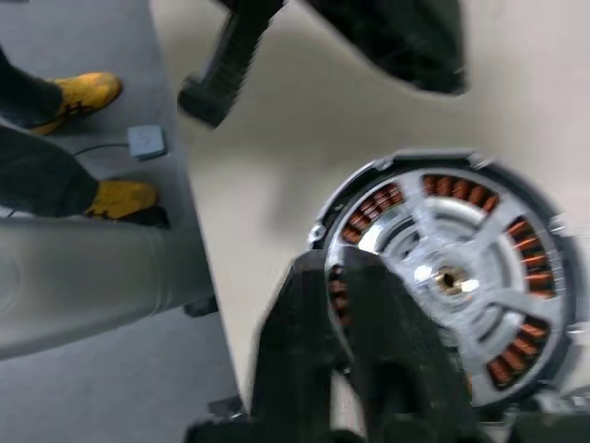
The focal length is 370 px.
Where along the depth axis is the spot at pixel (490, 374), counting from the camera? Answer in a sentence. From the viewpoint of this photo, the spot at pixel (490, 374) is 9.2 centimeters away.
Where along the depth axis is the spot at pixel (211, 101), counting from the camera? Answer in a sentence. From the viewpoint of this photo, the spot at pixel (211, 101) is 10.1 centimeters away.
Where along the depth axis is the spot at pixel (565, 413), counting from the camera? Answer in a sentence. From the viewpoint of this photo, the spot at pixel (565, 413) is 5.2 centimeters away.
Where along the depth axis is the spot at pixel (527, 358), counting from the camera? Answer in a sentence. From the viewpoint of this photo, the spot at pixel (527, 358) is 9.4 centimeters away.
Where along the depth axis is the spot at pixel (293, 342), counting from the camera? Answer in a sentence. From the viewpoint of this photo, the spot at pixel (293, 342) is 6.4 centimeters away.
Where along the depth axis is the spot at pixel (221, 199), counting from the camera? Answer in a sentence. From the viewpoint of this photo, the spot at pixel (221, 199) is 15.4 centimeters away.
